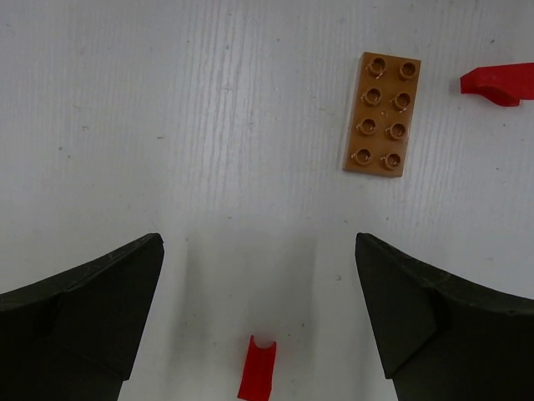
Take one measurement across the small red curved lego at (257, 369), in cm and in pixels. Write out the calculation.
Actual size ~ 1.6 cm
Endpoints: (244, 366), (273, 373)
Size in pixels = sqrt((273 - 244)**2 + (373 - 366)**2) = 30 px
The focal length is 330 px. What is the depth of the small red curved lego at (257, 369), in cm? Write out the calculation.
Depth = focal length * actual size / size in pixels = 330 * 1.6 / 30 = 17.6 cm
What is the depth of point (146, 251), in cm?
13.5
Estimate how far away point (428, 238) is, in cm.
18.7
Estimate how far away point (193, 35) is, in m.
0.183
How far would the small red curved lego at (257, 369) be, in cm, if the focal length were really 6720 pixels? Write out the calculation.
Depth = focal length * actual size / size in pixels = 6720 * 1.6 / 30 = 358.4 cm
